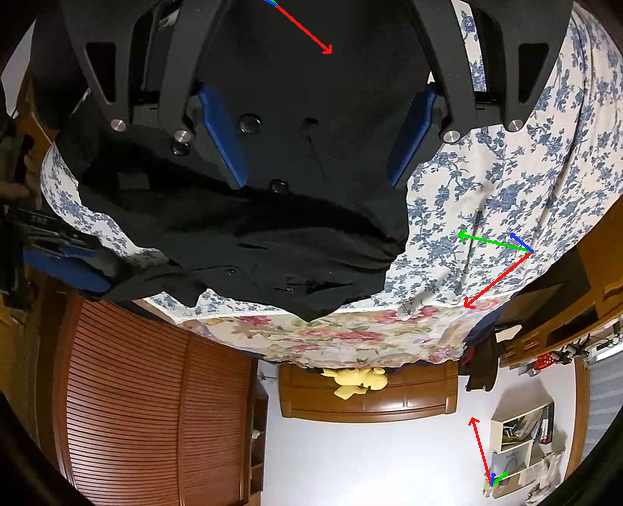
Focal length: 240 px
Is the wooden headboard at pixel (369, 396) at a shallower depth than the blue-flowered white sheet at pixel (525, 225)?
No.
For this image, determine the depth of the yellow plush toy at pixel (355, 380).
1.365m.
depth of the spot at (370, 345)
1.101m.
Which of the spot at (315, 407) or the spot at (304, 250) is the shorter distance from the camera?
The spot at (304, 250).
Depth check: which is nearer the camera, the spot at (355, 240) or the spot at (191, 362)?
The spot at (355, 240).
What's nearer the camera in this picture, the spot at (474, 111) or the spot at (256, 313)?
The spot at (474, 111).
